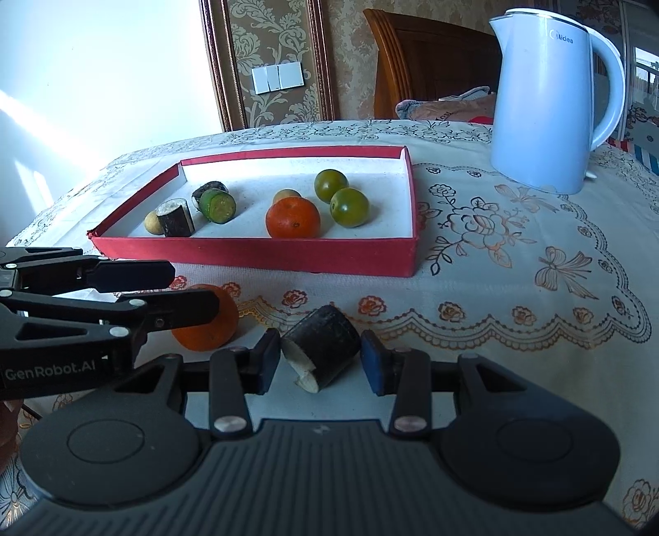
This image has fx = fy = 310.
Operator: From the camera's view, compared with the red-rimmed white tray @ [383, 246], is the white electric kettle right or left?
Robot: right
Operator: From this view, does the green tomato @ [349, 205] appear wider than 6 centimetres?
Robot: no
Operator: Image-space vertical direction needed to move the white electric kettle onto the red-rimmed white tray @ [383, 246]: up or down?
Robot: down
